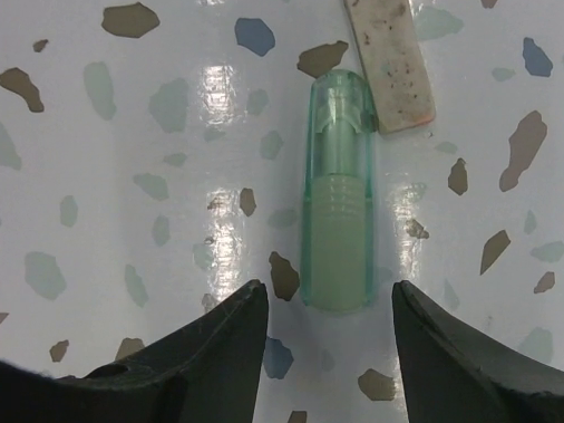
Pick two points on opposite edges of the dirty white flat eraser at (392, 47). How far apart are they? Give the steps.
Physical span ≈ 2.0 cm
Edge pixels: (359, 56), (417, 41)
Apparent span = √((417 - 359)² + (56 - 41)²) = 60 px
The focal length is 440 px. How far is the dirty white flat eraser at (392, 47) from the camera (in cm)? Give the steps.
Distance = focal length × physical span / apparent span = 440 × 2.0 / 60 = 14.7 cm
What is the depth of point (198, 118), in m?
0.162
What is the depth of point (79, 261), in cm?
16.8
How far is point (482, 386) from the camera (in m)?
0.063
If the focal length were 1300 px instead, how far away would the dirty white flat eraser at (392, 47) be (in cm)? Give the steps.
Distance = focal length × physical span / apparent span = 1300 × 2.0 / 60 = 43.3 cm
